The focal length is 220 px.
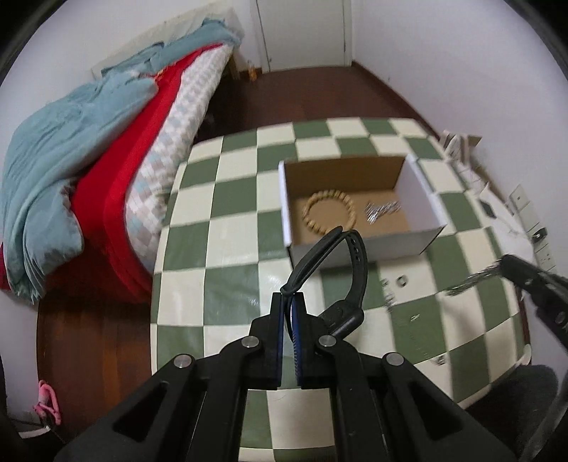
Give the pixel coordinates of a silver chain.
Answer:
(382, 211)

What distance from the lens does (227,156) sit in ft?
1.294

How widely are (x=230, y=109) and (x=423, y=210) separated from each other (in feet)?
5.197

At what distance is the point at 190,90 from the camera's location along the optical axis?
625 millimetres

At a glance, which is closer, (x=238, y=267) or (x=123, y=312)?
(x=238, y=267)

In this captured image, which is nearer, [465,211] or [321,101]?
[465,211]

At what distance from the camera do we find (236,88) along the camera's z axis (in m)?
1.596

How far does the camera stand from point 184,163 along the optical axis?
408 millimetres

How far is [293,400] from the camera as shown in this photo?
196 millimetres

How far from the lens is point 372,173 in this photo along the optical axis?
28.4 centimetres

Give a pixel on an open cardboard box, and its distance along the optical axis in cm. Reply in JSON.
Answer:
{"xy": [390, 245], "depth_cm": 22.2}

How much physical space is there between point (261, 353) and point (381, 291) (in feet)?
0.694

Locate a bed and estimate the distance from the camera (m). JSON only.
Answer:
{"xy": [156, 156], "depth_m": 0.418}

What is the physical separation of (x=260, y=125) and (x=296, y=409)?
4.450 ft

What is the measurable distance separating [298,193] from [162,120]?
1.676 ft

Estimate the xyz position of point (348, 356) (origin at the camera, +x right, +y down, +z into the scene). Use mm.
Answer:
(23, 42, 69)

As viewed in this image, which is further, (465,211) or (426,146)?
(426,146)

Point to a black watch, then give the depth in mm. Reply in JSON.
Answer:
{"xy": [359, 283], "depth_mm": 136}

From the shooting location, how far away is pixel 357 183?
30.1cm

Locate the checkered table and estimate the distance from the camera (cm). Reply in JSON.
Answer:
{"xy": [220, 256], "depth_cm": 29.2}

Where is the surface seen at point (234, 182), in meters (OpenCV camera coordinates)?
(-0.089, -0.100, 0.357)

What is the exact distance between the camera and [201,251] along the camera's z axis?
0.300m

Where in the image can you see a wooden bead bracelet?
(328, 211)
